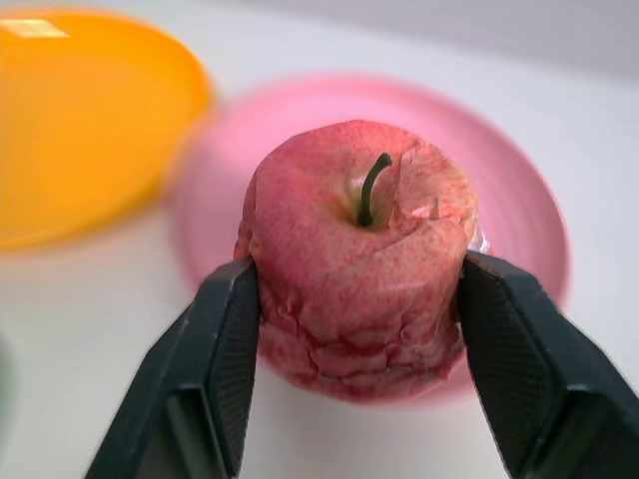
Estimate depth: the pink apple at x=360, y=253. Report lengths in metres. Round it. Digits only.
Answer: 0.08
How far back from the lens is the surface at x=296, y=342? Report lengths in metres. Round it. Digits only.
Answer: 0.09
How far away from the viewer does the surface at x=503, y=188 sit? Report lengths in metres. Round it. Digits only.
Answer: 0.23
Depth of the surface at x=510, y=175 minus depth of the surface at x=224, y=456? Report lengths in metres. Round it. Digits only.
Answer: 0.16
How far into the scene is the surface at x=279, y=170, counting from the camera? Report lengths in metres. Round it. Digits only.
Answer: 0.10
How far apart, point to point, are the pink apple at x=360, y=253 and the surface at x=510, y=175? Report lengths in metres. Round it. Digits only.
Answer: 0.19
